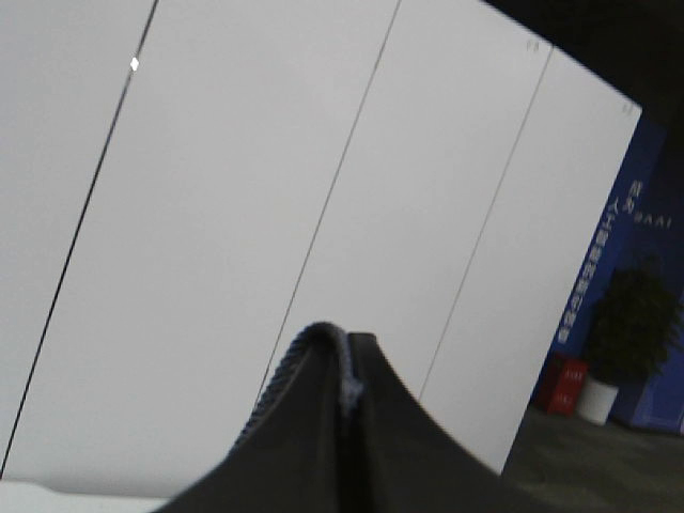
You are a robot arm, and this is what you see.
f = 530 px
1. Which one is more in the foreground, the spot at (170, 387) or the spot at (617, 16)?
the spot at (170, 387)
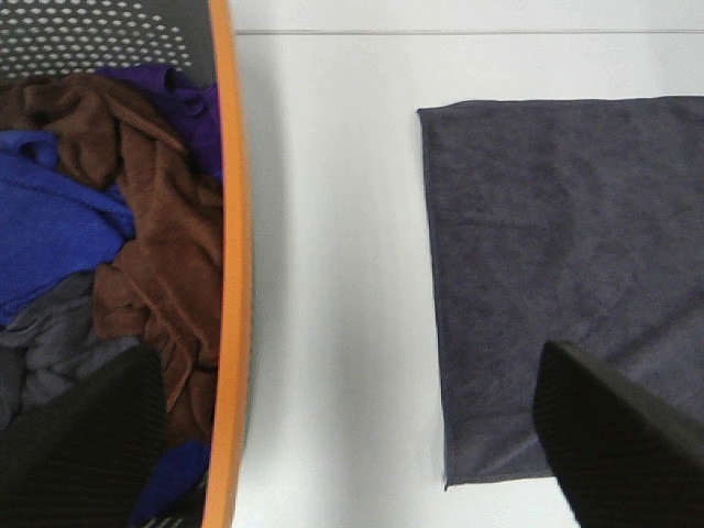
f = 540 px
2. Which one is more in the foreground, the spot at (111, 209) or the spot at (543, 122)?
the spot at (111, 209)
